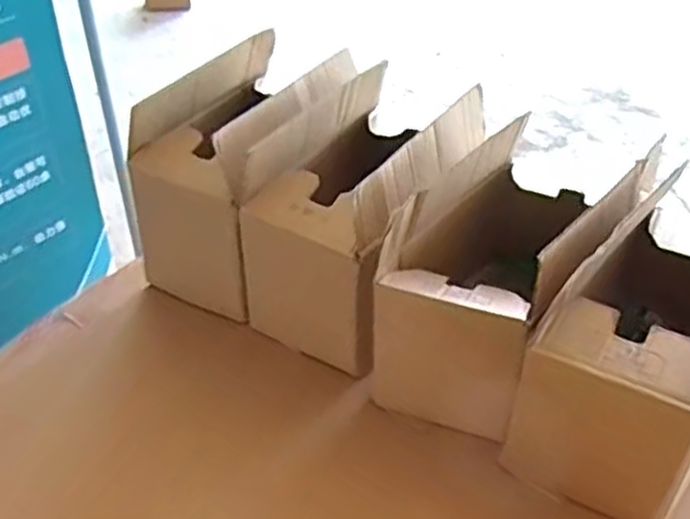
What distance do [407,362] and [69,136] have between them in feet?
1.90

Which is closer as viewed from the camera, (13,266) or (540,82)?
(13,266)

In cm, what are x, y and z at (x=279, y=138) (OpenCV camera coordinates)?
(-5.8, -10.8, 69.0)

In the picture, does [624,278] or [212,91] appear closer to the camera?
[624,278]

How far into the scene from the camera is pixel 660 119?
99.89 inches

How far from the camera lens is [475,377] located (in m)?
0.70

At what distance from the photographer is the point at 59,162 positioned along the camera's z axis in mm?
1030

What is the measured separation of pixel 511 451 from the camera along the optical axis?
0.68 meters

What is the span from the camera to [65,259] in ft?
3.60

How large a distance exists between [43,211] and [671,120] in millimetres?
2156

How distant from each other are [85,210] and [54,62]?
0.716 feet

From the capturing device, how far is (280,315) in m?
0.79

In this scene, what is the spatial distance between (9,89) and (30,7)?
102 mm

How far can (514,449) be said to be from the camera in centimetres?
67.2

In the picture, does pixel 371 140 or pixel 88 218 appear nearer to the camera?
pixel 371 140

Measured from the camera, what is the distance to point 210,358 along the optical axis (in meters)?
0.77

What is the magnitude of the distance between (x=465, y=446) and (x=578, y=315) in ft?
0.58

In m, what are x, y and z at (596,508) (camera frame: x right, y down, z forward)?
(0.211, 0.208, 0.640)

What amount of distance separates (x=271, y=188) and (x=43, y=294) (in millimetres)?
544

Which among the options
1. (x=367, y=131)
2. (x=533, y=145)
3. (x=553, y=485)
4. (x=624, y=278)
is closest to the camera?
(x=553, y=485)

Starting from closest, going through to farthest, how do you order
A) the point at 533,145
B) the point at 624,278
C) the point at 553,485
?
1. the point at 553,485
2. the point at 624,278
3. the point at 533,145

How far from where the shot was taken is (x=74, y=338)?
2.575ft

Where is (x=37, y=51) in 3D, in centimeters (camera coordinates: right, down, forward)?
(-37.3, -25.3, 94.8)
